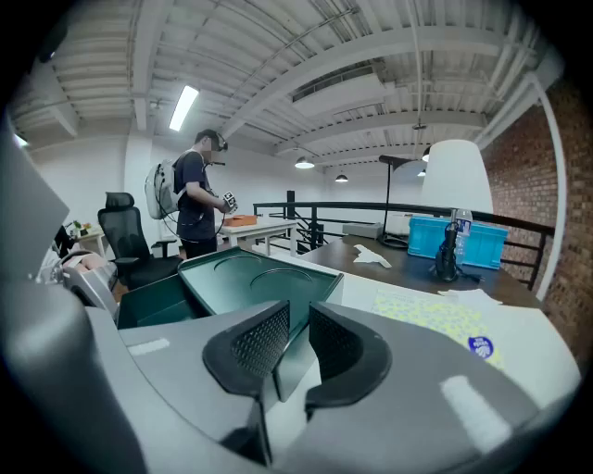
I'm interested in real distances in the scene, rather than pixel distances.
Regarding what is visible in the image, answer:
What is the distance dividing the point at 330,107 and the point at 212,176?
3062 millimetres

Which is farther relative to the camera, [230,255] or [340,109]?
[340,109]

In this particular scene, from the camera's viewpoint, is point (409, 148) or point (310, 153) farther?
point (310, 153)

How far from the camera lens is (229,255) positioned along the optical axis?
265 mm

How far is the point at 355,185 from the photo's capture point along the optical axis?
4799 millimetres

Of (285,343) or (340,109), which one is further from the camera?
(340,109)

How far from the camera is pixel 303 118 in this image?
102.78 inches

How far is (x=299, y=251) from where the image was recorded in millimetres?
2421

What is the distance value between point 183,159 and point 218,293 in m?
1.073

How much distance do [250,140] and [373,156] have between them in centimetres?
375.6

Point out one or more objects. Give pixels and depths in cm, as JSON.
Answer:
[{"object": "lid", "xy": [250, 278], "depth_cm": 19.3}]

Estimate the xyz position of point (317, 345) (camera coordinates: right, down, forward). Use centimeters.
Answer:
(1.5, 8.7, 9.3)

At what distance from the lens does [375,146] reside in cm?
356.3

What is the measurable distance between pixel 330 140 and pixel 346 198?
7.326 ft

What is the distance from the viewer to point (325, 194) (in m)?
5.290

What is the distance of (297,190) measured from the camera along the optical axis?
15.826ft

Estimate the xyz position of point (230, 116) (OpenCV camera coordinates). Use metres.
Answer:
(-1.456, -2.548, 2.275)

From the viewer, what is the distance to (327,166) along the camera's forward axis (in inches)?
201.93
